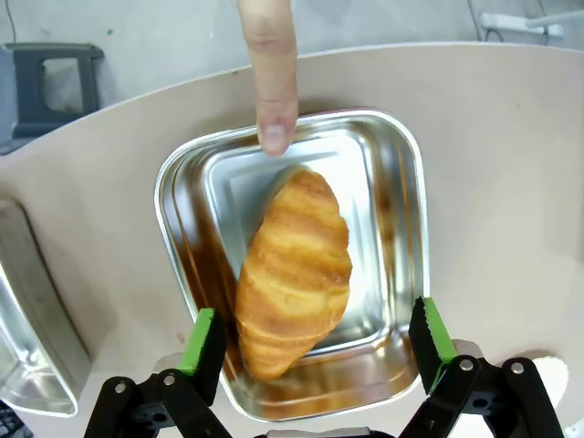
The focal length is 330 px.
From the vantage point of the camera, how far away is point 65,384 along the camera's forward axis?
18.5 centimetres

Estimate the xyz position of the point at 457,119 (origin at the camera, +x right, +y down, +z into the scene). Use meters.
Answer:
(0.110, -0.069, 0.193)

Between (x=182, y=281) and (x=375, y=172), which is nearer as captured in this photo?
(x=182, y=281)

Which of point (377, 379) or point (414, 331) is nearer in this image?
point (414, 331)

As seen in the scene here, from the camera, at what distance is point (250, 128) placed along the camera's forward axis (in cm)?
13.7

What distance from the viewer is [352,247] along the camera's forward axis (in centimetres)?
21.5

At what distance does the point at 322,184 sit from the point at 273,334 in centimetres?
8.9

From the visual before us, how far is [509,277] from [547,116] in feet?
0.449

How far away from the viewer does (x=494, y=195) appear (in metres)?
0.212

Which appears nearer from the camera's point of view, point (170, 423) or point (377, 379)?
point (170, 423)

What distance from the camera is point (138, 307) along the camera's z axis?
22.4 cm

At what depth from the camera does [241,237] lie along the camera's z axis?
20.7 centimetres

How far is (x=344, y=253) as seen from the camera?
0.183m

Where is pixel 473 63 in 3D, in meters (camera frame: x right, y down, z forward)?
(0.122, -0.108, 0.181)

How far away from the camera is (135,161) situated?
19.1 cm

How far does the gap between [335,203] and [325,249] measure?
0.026 m

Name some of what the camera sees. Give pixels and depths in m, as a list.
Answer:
- container (397, 164): 0.166 m
- bread (292, 269): 0.174 m

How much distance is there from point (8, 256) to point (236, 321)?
164 millimetres
